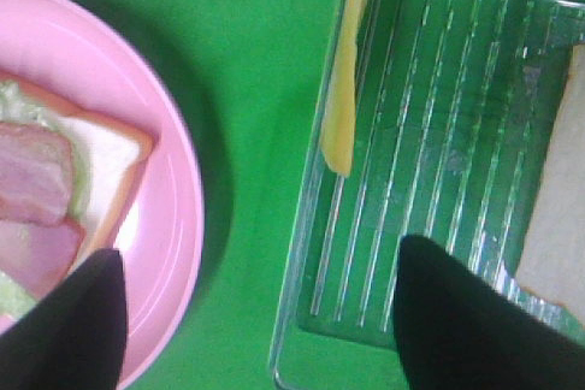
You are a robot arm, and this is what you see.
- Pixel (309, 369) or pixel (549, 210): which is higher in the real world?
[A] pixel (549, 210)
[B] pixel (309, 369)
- A
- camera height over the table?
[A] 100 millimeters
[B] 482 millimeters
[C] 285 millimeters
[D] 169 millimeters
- C
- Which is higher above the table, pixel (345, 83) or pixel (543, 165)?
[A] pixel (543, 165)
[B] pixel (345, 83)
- B
